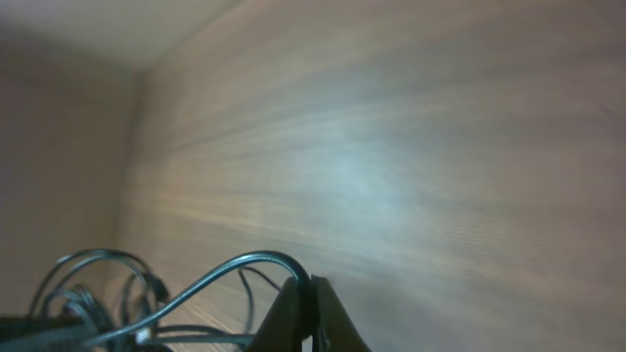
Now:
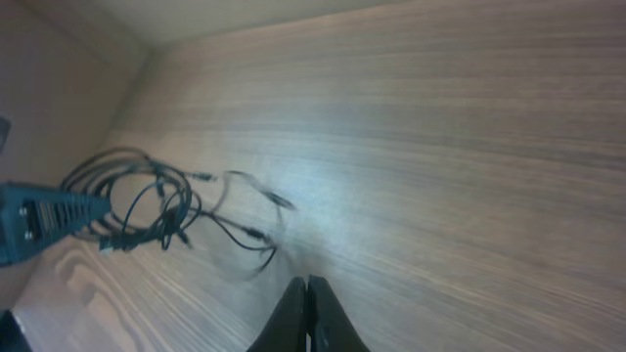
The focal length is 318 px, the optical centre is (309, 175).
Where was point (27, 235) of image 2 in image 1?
out of view
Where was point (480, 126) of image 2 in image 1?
[490, 36]
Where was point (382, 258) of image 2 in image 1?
[406, 247]
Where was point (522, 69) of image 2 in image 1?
out of view
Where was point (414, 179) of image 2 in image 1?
[419, 135]
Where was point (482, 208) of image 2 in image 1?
[521, 150]
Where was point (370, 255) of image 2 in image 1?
[390, 246]
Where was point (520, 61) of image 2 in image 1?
out of view
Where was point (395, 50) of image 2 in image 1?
out of view
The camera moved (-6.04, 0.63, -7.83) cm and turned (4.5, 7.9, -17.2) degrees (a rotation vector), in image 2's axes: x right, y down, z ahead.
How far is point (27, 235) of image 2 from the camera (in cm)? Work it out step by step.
Match in image 1: out of view, so can't triangulate
Depth by eye: about 26.0 cm
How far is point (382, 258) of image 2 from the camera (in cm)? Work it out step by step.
Match in image 1: (406, 247)
Lens distortion: small
With the camera's turn undone = (406, 247) rotated by (-4.5, -7.9, 17.2) degrees = (333, 290)
Shift in x = 333 - 382 = -49 px
Pixels from centre = 333 - 309 = 24 px
Depth = (focal length * move right - pixels from centre * move ahead) / shift = (318 * (-6.04) - 24 * (-7.83)) / (-49) = (-1920.72 - (-187.92)) / (-49) = -1732.8 / (-49) = 35.4 cm
